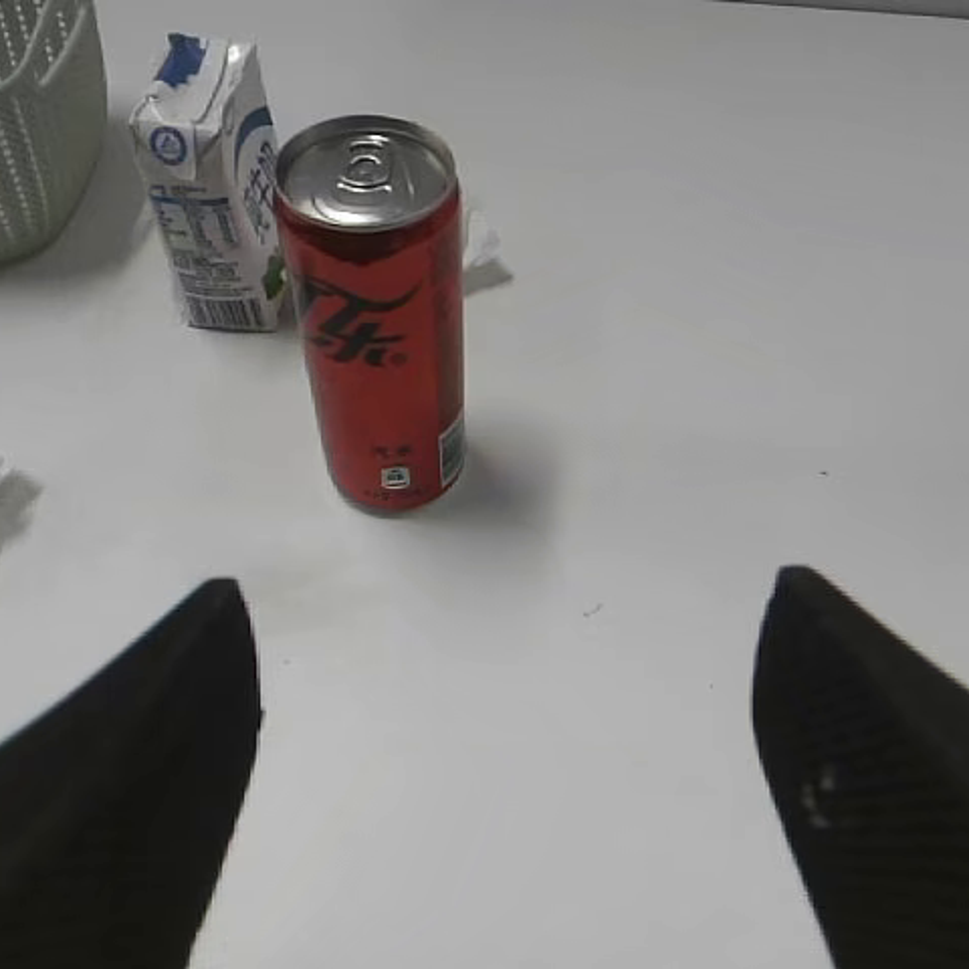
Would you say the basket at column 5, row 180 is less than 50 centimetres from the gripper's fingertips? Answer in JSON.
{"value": true}
